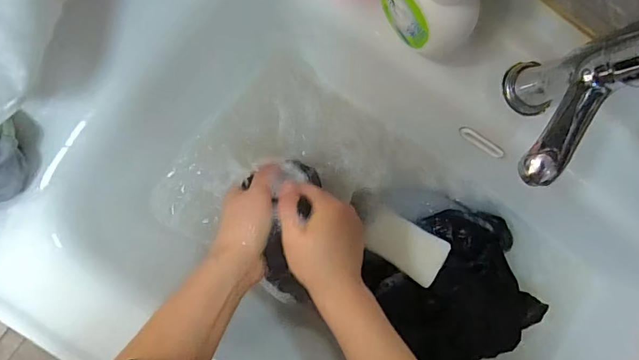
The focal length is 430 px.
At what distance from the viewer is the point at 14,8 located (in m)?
0.263

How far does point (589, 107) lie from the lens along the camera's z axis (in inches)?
11.94

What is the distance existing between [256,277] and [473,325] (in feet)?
0.853

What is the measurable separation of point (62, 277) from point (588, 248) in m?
0.559

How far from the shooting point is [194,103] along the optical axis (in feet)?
1.529

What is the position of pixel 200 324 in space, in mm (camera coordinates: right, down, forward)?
(-88, 108, 339)

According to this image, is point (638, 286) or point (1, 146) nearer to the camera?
point (1, 146)

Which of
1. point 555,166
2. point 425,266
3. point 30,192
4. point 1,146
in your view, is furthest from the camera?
point 425,266

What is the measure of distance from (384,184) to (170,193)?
9.60 inches

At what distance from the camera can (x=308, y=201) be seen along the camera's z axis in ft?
1.295

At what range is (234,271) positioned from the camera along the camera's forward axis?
14.43 inches

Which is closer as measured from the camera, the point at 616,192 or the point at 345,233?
the point at 345,233

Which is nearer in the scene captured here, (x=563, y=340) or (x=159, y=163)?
(x=159, y=163)

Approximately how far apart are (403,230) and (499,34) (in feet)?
0.815

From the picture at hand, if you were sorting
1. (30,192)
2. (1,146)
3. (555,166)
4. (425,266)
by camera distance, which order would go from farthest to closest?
1. (425,266)
2. (30,192)
3. (1,146)
4. (555,166)

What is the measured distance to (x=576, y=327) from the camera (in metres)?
0.515

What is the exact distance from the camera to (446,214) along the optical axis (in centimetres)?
51.5

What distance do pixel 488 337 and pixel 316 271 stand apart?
0.234 metres

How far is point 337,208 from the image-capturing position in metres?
0.402

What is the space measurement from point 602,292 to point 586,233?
0.073 m

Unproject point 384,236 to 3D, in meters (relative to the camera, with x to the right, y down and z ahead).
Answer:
(0.080, 0.067, 0.516)

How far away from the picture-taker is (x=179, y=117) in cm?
46.0

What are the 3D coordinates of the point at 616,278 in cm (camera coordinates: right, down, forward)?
(35.2, 11.6, 49.1)
